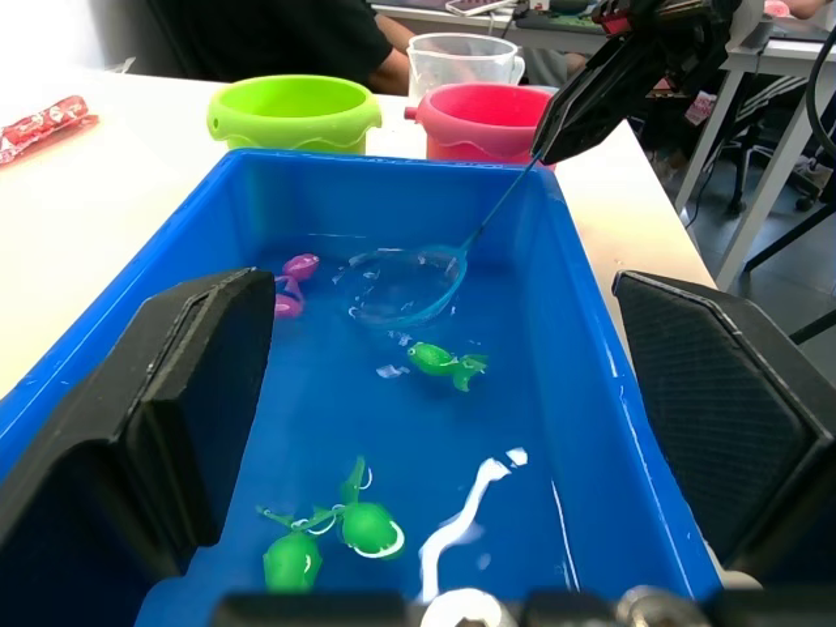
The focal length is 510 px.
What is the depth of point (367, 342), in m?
0.278
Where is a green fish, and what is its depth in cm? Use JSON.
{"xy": [434, 359], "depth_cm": 25.2}
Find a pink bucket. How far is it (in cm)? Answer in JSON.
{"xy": [460, 133], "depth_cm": 32.2}
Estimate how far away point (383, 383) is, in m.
0.254
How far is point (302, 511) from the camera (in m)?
0.198
